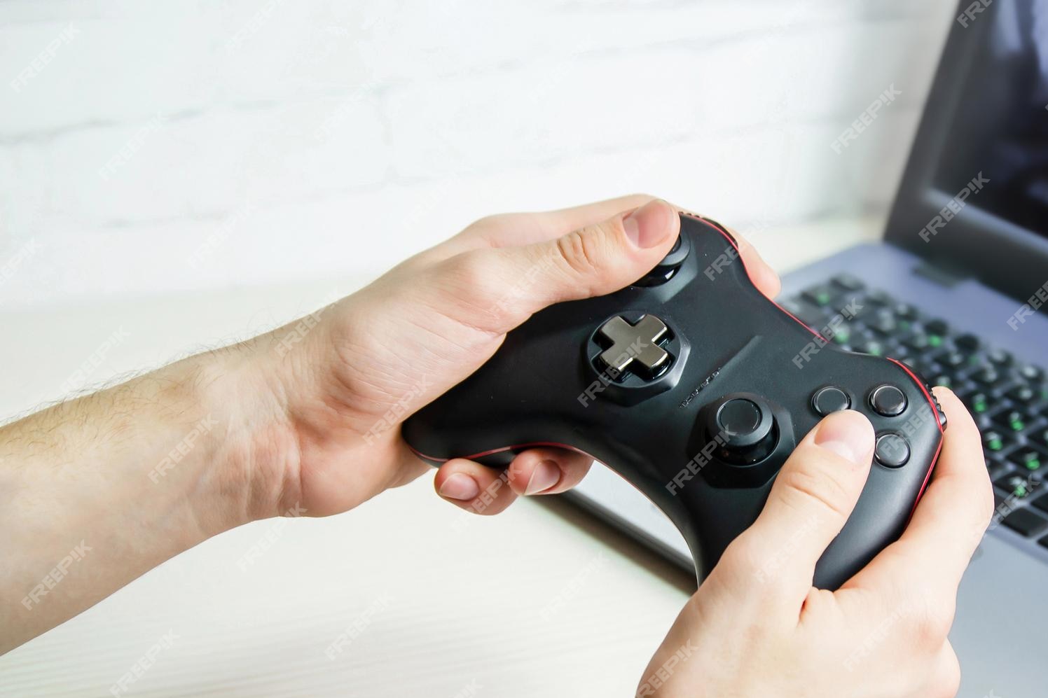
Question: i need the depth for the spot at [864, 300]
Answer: 628 mm

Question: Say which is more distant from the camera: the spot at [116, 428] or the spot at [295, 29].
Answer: the spot at [295, 29]

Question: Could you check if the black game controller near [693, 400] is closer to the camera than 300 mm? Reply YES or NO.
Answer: NO

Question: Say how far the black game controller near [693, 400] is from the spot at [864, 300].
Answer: 190 mm

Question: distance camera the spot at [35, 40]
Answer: 566 mm

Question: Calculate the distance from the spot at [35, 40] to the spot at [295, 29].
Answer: 86 mm

